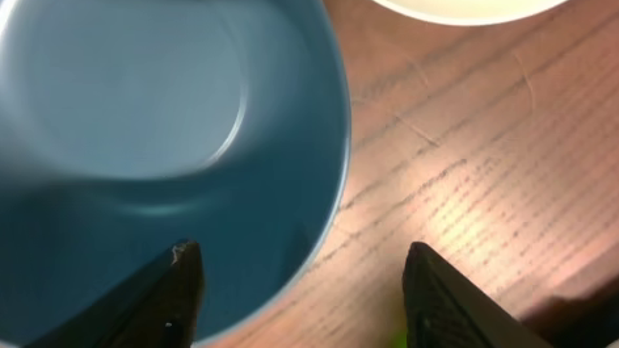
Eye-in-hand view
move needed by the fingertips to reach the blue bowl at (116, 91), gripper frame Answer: 3.1 inches left, 0.2 inches up, 4.0 inches forward
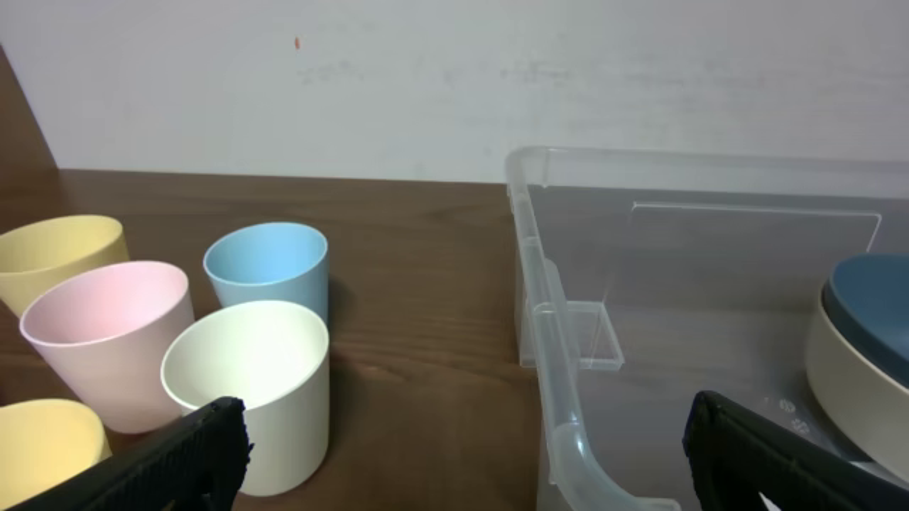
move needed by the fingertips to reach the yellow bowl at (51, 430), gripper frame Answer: 7.0 inches left, 3.3 inches down, 2.9 inches forward
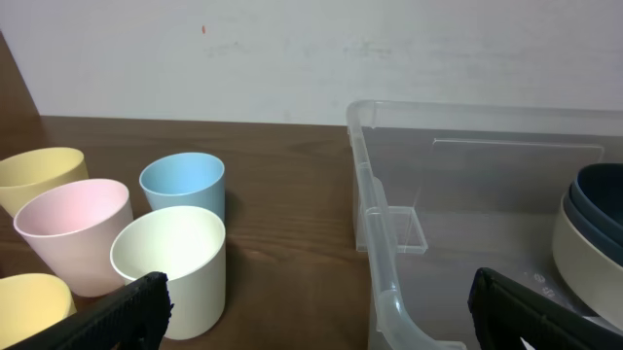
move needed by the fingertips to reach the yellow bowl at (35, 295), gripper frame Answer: 7.0 inches left, 3.3 inches down, 2.9 inches forward
